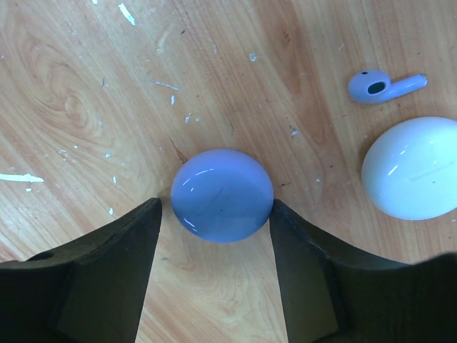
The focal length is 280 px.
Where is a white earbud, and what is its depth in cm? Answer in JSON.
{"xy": [370, 87], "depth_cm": 10.8}
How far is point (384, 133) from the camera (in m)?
0.125
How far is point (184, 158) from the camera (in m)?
0.140
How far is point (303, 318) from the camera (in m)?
0.089
